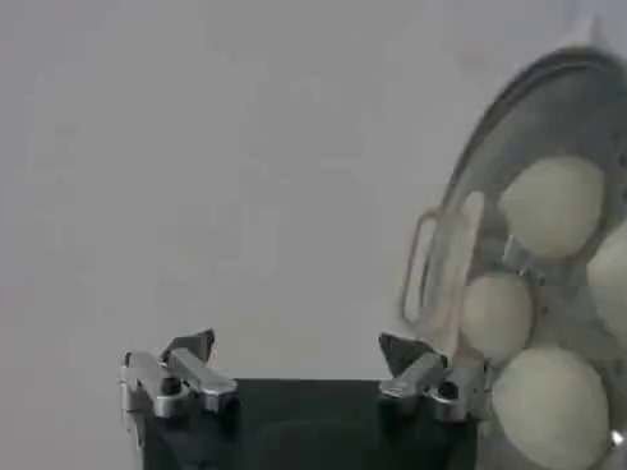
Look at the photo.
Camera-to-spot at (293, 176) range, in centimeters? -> 61.8
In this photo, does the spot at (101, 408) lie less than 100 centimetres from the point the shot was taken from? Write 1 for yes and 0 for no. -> 1
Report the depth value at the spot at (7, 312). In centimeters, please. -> 60.5
